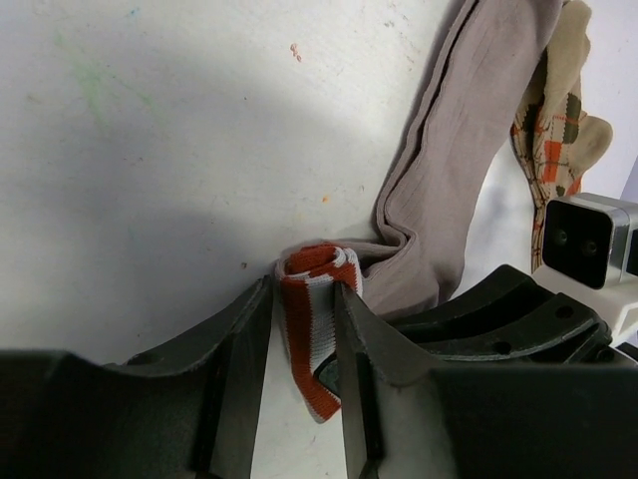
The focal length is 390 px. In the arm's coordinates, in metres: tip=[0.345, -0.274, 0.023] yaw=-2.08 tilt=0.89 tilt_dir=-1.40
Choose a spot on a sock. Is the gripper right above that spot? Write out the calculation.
Sock: pixel (559, 142)
Spot straight below the gripper: (302, 288)
Error right in the image ≈ 0.249 m
Error up in the image ≈ 0.038 m
Image right, in the arm's axes = (cos(yaw), sin(yaw)) = (cos(-2.08), sin(-2.08)) = (-0.487, -0.873)
Image up, in the arm's axes = (-sin(yaw), cos(yaw)) = (0.873, -0.487)
Move = error right × image right + error up × image up = 0.249 × (-0.487, -0.873) + 0.038 × (0.873, -0.487) = (-0.088, -0.236) m
Goal = tip + move = (0.345, -0.274) + (-0.088, -0.236) = (0.257, -0.510) m
Length of the move = √((-0.088)² + (-0.236)²) = 0.252 m
Lined up (within 0.02 m)? 0.252 ≥ 0.02, so no
